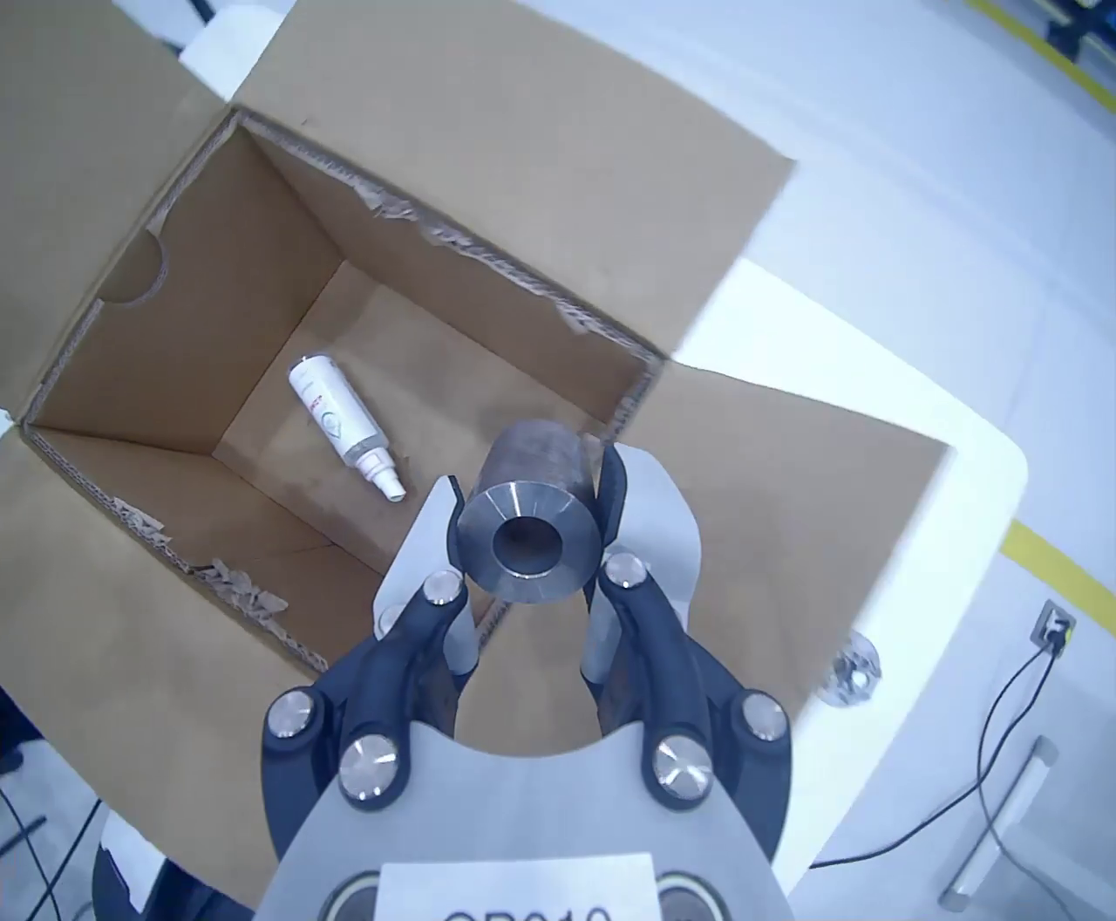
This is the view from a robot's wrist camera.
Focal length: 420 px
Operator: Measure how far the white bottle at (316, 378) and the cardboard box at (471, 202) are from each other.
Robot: About 196 millimeters.
